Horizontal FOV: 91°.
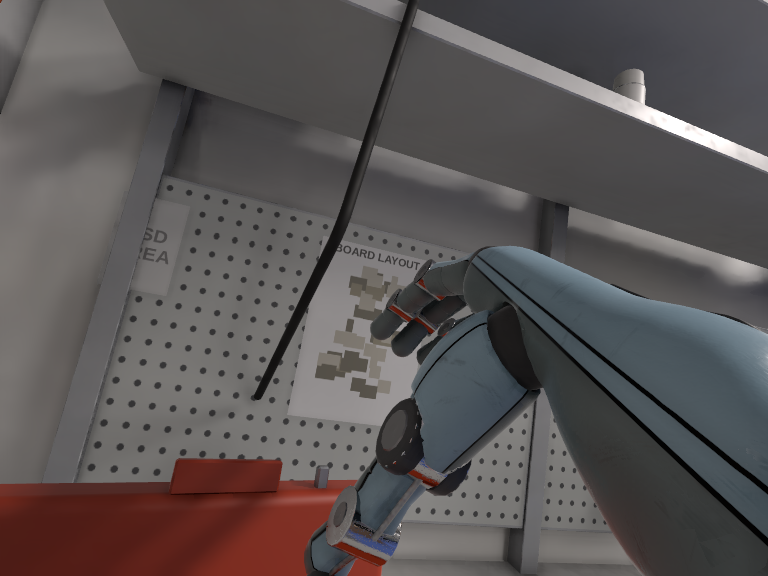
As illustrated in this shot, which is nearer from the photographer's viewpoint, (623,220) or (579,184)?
(579,184)

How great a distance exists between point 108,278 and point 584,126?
700 millimetres

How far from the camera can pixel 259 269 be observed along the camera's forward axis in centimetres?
59.5

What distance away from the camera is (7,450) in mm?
513

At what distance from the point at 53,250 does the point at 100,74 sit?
0.949 feet

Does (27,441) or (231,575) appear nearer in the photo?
(231,575)

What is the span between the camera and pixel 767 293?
3.210ft

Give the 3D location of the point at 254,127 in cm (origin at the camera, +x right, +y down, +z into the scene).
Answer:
(-22.5, -27.9, 65.8)

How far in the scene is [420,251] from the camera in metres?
0.676

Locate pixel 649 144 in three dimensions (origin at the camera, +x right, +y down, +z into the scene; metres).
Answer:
(0.381, -0.206, 0.542)

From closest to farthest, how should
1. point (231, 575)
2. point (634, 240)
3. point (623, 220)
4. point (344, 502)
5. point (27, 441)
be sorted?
point (344, 502)
point (231, 575)
point (27, 441)
point (623, 220)
point (634, 240)

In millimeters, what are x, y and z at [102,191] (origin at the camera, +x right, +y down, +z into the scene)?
(-433, -148, 581)

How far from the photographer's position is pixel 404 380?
2.094 ft

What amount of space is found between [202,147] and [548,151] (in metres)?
0.564

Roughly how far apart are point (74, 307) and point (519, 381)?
66.6cm

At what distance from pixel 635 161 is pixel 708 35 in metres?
0.335

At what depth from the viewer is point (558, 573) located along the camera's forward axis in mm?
677

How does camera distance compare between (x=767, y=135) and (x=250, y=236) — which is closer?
(x=250, y=236)

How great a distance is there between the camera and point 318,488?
0.247 meters

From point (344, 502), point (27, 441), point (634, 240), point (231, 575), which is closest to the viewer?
point (344, 502)

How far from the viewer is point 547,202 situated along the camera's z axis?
79.2 centimetres

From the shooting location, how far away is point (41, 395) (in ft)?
1.739

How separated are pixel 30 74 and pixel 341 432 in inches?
28.54
